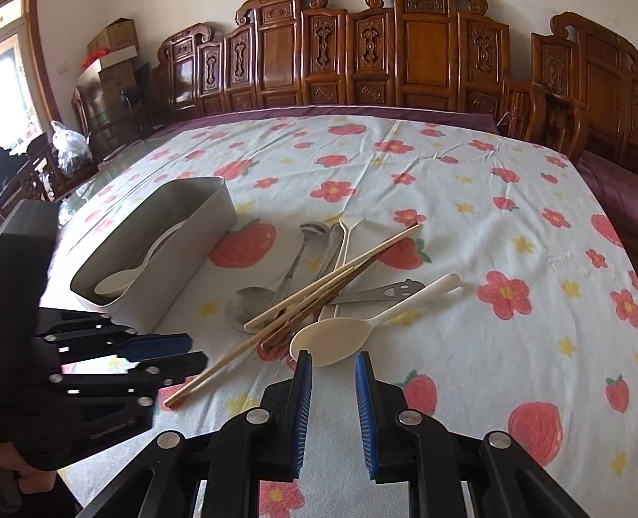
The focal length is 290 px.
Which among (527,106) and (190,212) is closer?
(190,212)

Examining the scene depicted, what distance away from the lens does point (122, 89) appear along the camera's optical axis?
1419 millimetres

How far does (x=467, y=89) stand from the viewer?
3.088 feet

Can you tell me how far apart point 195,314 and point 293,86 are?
1342 mm

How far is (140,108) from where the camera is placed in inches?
59.02

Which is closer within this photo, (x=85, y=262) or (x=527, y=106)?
(x=85, y=262)

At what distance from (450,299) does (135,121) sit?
6.778ft

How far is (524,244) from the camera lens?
0.861 feet

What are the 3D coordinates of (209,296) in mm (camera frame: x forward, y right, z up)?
(264, -104, -34)

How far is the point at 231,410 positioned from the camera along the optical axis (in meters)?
0.180

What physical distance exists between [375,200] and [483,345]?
0.705 ft

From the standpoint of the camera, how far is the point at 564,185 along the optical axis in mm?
356

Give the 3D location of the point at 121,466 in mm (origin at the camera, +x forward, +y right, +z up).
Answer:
(144, -157, -153)

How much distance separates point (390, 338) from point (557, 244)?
240mm

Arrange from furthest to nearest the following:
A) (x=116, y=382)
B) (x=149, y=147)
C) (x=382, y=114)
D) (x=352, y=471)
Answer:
(x=382, y=114)
(x=149, y=147)
(x=352, y=471)
(x=116, y=382)

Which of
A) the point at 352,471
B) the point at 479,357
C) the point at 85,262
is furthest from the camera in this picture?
the point at 85,262

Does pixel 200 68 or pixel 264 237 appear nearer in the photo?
pixel 264 237

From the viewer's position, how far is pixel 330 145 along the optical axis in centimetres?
50.2

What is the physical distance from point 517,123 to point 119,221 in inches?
40.54

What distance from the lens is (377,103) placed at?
3.753 ft

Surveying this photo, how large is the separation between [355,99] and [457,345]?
4.119ft

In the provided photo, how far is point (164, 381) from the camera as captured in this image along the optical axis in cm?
14.6

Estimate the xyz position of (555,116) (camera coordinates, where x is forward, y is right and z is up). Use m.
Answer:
(0.569, 0.674, 0.446)
